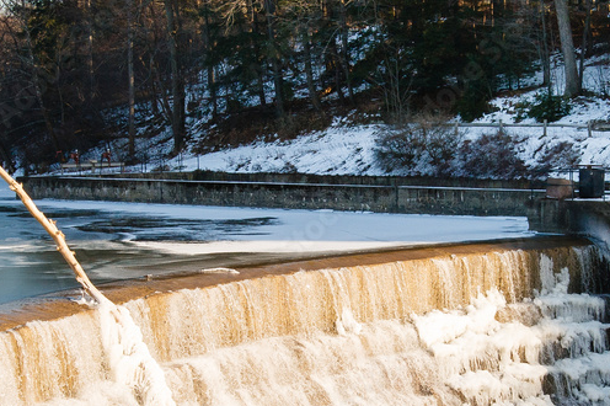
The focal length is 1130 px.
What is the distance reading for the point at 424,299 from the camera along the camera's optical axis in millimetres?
17897

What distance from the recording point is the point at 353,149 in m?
41.5

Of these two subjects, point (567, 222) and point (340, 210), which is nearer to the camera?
point (567, 222)

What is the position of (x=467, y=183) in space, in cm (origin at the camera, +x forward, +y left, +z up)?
(3352, -485, 57)

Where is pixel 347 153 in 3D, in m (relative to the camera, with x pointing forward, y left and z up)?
(41.41, -1.55, 1.81)

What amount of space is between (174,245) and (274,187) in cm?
1005

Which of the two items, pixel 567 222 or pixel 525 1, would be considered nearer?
pixel 567 222

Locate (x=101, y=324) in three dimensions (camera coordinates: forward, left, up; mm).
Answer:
(13519, 2391, -1432)

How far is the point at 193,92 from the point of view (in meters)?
60.0

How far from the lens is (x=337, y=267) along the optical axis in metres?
17.0

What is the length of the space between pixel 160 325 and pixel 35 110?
146ft

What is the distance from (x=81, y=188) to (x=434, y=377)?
24538 millimetres

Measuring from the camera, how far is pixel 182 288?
15.0 metres

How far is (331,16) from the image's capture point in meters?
49.2

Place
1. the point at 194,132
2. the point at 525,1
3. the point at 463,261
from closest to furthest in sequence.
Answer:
the point at 463,261
the point at 525,1
the point at 194,132

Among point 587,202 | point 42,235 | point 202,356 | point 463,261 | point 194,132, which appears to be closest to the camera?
point 202,356

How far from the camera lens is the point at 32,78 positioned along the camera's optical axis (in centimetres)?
5404

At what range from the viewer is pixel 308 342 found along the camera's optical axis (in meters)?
15.9

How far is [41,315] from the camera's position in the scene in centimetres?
1324

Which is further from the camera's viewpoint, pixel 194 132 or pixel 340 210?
pixel 194 132

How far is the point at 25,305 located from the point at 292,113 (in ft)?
116

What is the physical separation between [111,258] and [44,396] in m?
9.00

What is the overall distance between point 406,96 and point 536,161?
1114cm
